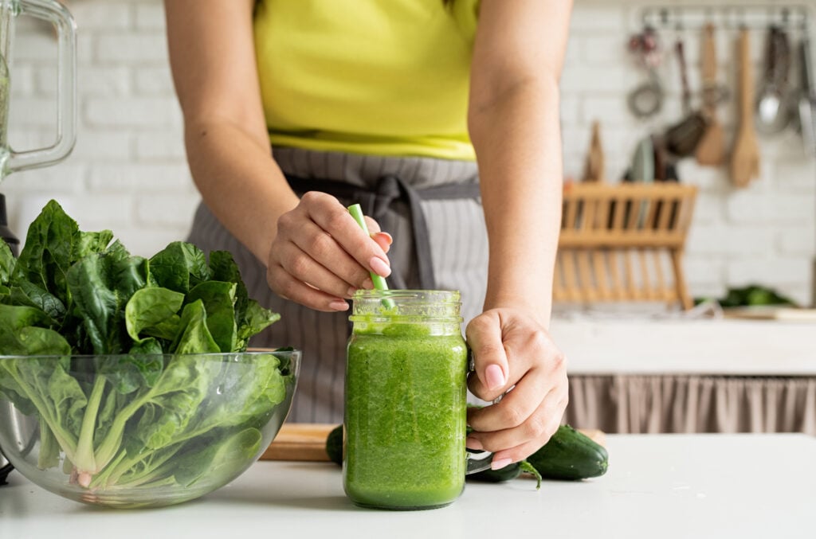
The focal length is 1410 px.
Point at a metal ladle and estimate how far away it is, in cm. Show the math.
Location: (774, 85)
Edge pixels: (770, 134), (779, 28)
Apparent size = sqrt((779 - 770)**2 + (134 - 28)**2) = 106 px
Real size ~ 18.4 cm
Distance from the camera = focal length * real size / apparent size = 1410 * 18.4 / 106 = 244.8 cm
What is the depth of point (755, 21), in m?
2.436
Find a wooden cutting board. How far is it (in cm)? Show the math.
Location: (316, 443)
Edge pixels: (268, 447), (603, 433)
Apparent size = sqrt((603 - 268)**2 + (447 - 433)**2) = 335 px
Real size ~ 25.7 cm
Distance from the camera = focal length * real size / apparent size = 1410 * 25.7 / 335 = 108.2 cm
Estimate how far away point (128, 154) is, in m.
2.398
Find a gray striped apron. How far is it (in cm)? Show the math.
Location: (406, 255)
Edge pixels: (256, 345), (472, 162)
Apparent size = sqrt((472 - 256)**2 + (345 - 162)**2) = 283 px
Real size ~ 26.8 cm
Distance from the camera = focal length * real size / apparent size = 1410 * 26.8 / 283 = 133.5 cm
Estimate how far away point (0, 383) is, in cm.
85.8
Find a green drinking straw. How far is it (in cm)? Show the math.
Location: (374, 275)
Edge pixels: (353, 204), (388, 307)
Apparent size = sqrt((388 - 353)**2 + (307 - 204)**2) = 109 px
Real size ~ 7.2 cm
Distance from the camera = focal length * real size / apparent size = 1410 * 7.2 / 109 = 93.1 cm
